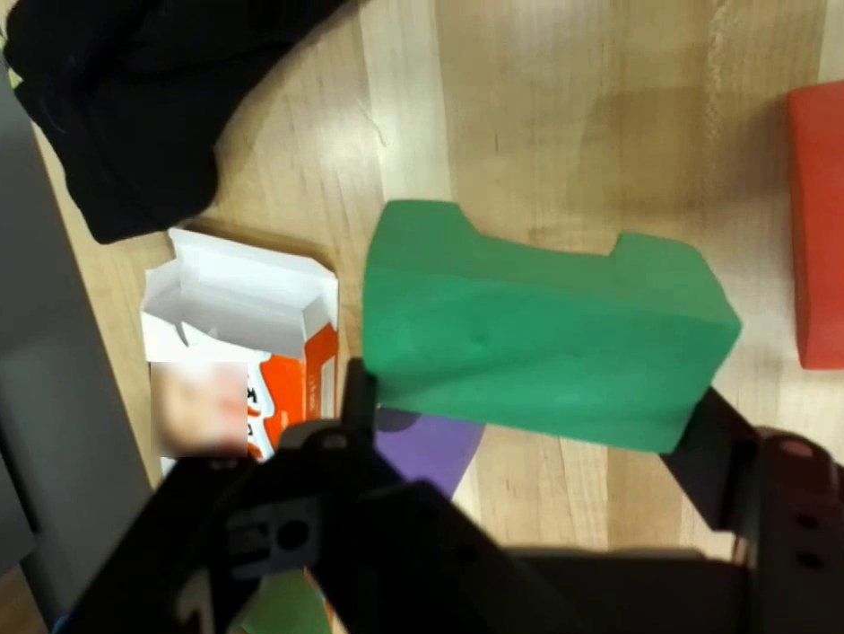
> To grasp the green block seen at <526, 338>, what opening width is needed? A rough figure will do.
About 0.04 m
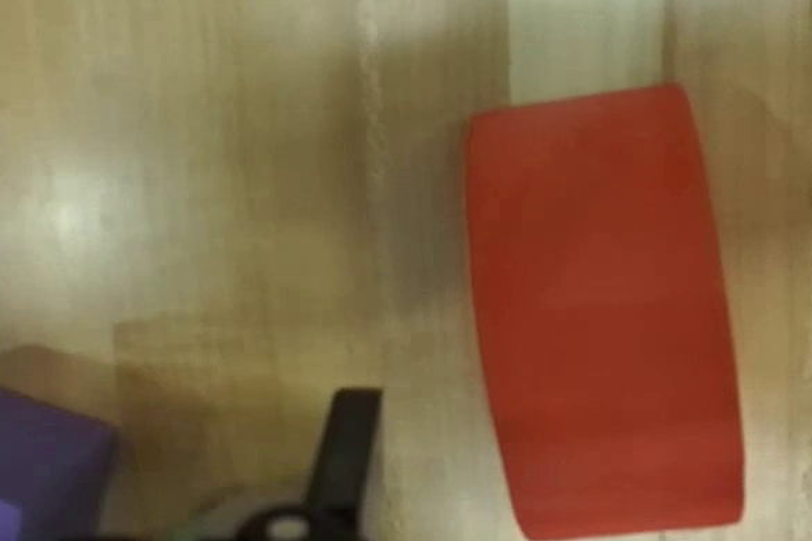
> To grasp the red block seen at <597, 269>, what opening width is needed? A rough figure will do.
About 0.04 m
